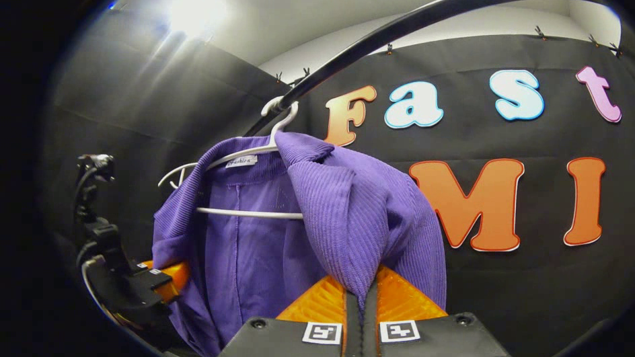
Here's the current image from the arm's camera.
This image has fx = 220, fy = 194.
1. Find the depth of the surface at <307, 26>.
168.4 cm
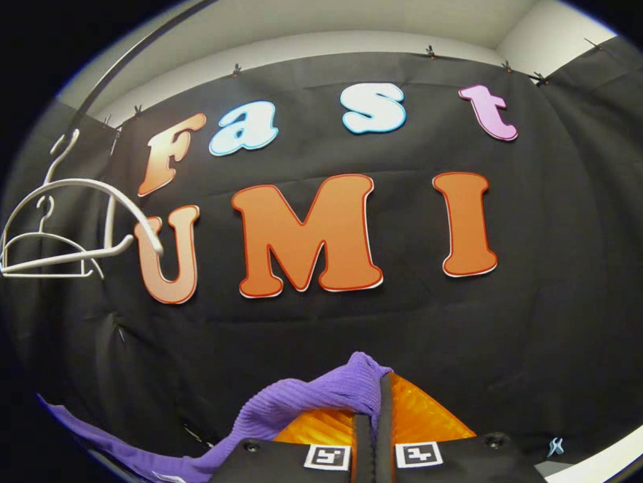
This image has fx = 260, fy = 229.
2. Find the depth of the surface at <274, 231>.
70.2 cm
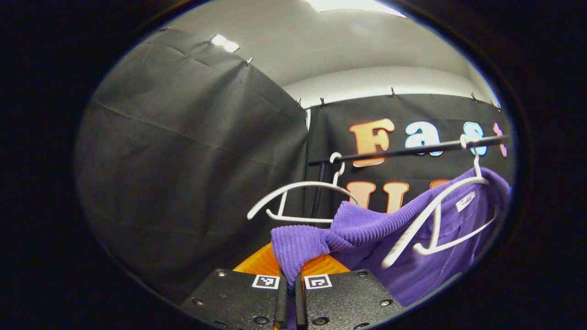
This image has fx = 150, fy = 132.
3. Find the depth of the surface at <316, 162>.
41.1 cm
